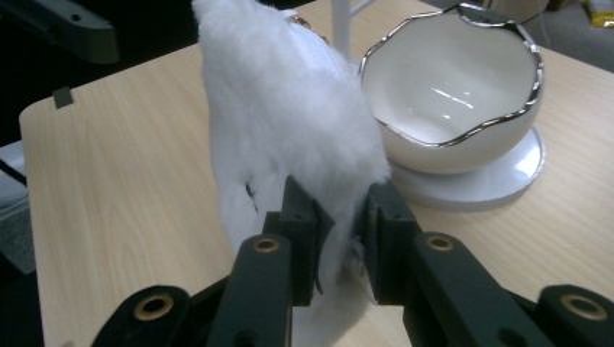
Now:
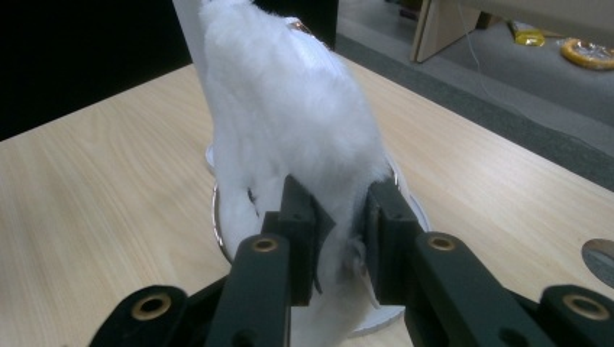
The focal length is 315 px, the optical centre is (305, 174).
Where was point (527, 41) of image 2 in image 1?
[606, 23]
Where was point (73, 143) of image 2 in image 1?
[195, 63]
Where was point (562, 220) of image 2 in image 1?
out of view
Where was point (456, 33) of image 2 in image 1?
[524, 15]
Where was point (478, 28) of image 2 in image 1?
[549, 9]
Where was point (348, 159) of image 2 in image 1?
moved
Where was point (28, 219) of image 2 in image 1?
[170, 114]
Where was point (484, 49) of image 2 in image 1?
[554, 32]
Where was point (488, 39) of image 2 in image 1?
[560, 21]
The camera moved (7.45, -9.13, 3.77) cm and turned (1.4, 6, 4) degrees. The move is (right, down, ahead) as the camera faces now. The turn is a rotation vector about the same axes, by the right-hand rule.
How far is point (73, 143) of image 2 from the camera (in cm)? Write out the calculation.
In image 1: (195, 63)
Lens distortion: small
Without the rotation = (195, 63) rotated by (-1.4, -6, -4) degrees = (150, 76)
Disparity in x = 150 - 73 = 77 px
Pixels from centre = 150 - 305 = -155 px
Depth = (focal length * move right - pixels from centre * move ahead) / disparity = (315 * 7.45 - (-155) * 3.77) / 77 = (2346.75 - (-584.35)) / 77 = 2931.1 / 77 = 38.1 cm
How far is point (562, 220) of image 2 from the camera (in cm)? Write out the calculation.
In image 1: out of view, so can't triangulate
Estimated depth ~ 28.6 cm
